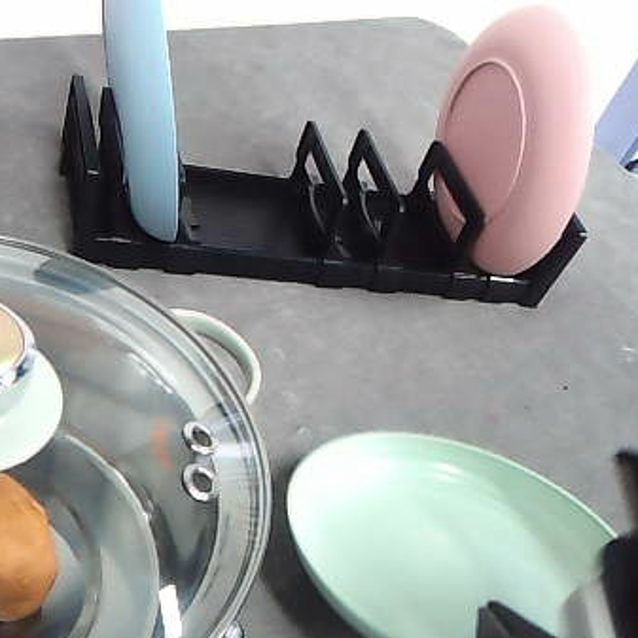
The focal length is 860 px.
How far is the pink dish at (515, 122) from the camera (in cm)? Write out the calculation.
Actual size ~ 18.7 cm
Opposite edges: (505, 16), (526, 267)
Size in the image = sqrt((526 - 505)**2 + (267 - 16)**2) = 252 px
Depth = focal length * actual size / size in the image = 860 * 18.7 / 252 = 63.8 cm
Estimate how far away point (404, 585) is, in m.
0.511
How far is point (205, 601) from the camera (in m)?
0.317
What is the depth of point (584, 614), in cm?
34.9
